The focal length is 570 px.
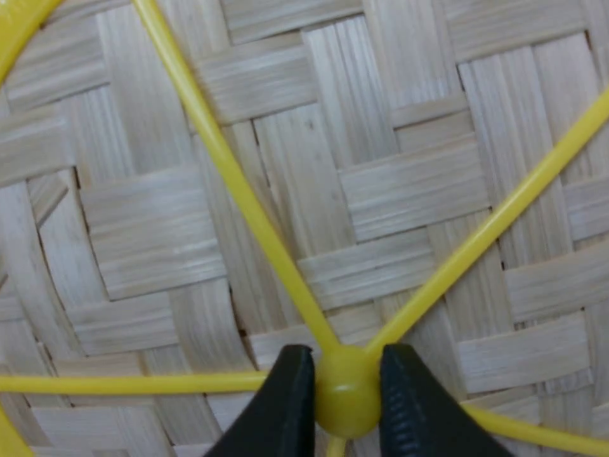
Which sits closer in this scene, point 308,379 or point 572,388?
point 308,379

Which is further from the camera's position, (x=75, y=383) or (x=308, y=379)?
(x=75, y=383)

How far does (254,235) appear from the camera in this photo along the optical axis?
125mm

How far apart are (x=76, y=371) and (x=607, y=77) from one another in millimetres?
133

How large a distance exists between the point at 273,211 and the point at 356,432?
0.048 metres

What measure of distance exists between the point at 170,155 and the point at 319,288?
0.043 m

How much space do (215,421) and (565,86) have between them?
106 millimetres

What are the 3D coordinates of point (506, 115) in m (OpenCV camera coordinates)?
(0.042, -0.024, 0.119)

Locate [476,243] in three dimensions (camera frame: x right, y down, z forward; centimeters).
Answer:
(3.7, 0.3, 12.1)

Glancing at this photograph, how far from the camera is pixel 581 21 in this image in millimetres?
116

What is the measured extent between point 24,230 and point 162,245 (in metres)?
0.032

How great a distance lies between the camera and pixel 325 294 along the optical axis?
4.91 inches

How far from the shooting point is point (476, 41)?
117 millimetres

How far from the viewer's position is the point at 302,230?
0.125 meters

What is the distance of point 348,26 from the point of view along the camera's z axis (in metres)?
0.118

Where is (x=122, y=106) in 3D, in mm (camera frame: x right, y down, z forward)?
(-39, -26, 125)

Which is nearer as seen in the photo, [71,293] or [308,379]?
[308,379]

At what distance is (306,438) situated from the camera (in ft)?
0.322

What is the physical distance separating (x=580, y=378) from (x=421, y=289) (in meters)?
0.042

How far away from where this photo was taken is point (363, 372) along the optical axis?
11.6 centimetres

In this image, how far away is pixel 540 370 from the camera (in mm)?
126
